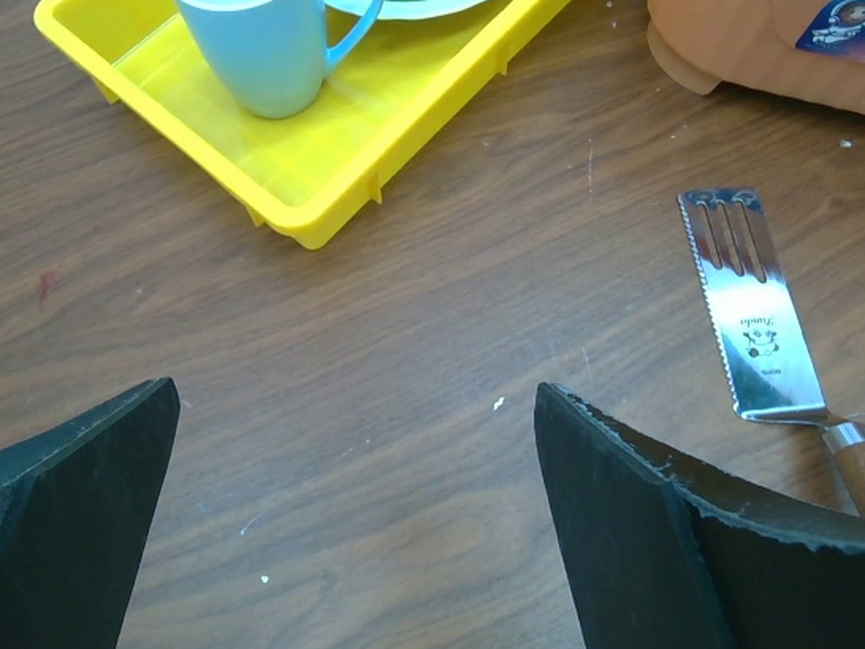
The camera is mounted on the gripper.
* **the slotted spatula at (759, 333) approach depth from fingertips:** 12.8 cm.
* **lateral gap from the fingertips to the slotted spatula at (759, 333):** Right by 21.5 cm.
